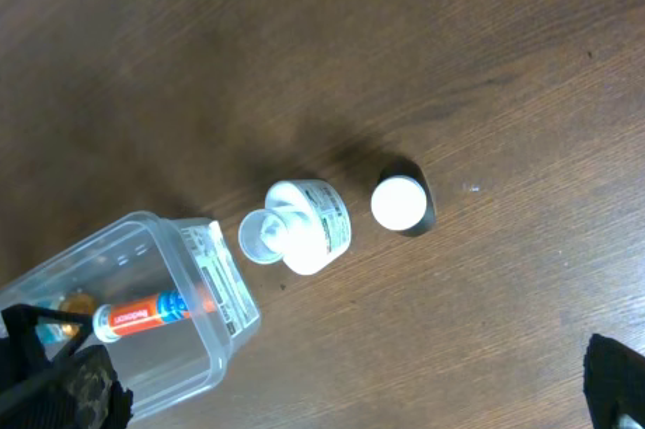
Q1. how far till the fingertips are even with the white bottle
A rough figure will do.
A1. about 7 inches

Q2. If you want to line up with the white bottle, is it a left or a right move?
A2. left

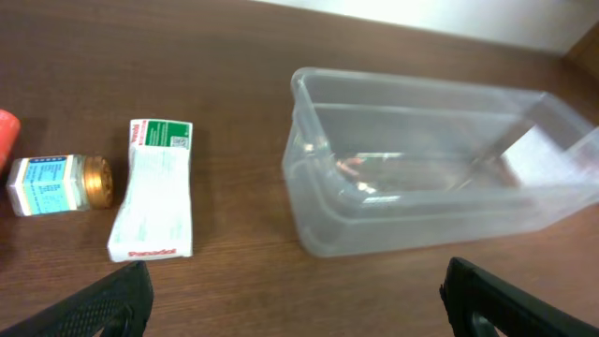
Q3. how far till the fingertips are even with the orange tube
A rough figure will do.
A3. about 6 inches

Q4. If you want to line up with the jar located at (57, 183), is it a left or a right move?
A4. left

